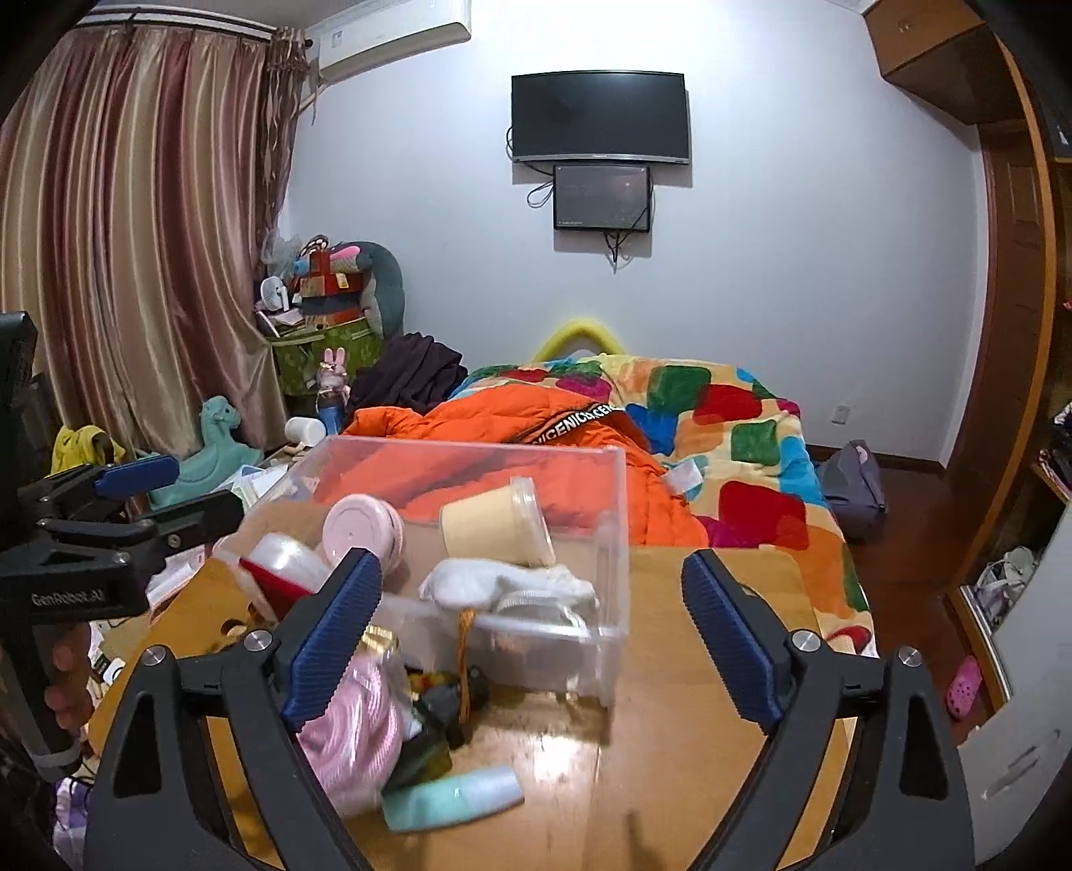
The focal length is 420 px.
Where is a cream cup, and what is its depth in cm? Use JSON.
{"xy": [492, 525], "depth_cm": 25.9}
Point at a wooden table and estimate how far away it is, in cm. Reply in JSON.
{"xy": [671, 724], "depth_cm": 18.6}
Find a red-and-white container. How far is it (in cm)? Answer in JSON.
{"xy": [281, 563], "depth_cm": 21.7}
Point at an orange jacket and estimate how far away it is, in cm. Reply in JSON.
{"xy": [536, 428], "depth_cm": 46.7}
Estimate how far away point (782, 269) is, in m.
1.414
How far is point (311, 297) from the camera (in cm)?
161.7
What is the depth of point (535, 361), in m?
1.892
